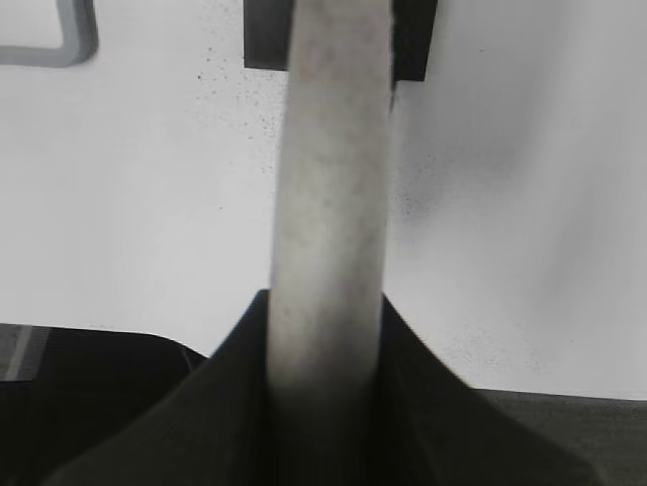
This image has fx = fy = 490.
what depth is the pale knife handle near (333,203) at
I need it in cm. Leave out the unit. 8.6
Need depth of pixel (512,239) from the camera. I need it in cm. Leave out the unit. 26.2
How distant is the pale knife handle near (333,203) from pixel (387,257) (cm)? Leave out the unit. 18.7
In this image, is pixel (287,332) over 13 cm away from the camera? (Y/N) N
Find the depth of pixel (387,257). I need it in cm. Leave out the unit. 26.9
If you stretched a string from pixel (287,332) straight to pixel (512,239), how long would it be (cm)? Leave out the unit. 20.3
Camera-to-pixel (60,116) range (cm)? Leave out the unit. 23.3
